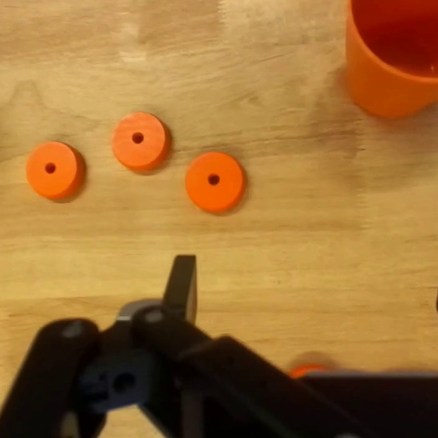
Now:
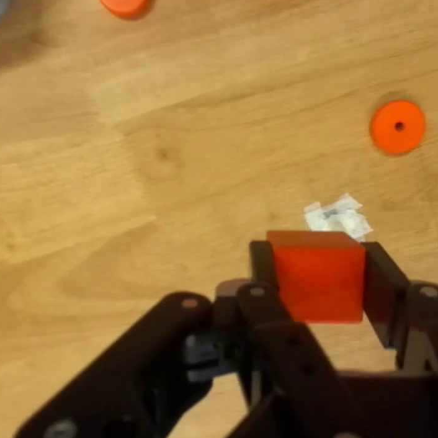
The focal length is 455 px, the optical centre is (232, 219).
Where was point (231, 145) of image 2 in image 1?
hidden
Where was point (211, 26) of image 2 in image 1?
[132, 228]
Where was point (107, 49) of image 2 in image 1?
[22, 224]
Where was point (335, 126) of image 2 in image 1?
hidden
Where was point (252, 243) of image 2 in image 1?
moved
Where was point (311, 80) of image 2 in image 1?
[224, 314]
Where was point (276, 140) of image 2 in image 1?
hidden
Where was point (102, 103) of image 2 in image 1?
out of view
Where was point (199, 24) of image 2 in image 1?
[121, 223]
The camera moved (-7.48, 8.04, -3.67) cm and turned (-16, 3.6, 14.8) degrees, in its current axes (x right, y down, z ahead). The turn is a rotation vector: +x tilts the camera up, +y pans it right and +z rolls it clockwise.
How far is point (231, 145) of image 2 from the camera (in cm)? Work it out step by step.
In image 1: hidden, so can't triangulate
Depth by eye ~ 33.8 cm
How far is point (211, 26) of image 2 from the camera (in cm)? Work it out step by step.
In image 1: (132, 228)
Lens distortion: small
With the camera's turn undone = (132, 228) rotated by (16, -3.6, -14.8) degrees = (88, 130)
Disparity in x = 88 - 211 = -123 px
Pixels from centre = 88 - 232 = -144 px
Depth = (focal length * move right - pixels from centre * move ahead) / disparity = (455 * (-7.48) - (-144) * (-3.67)) / (-123) = (-3403.4 - 528.48) / (-123) = -3931.88 / (-123) = 32.0 cm
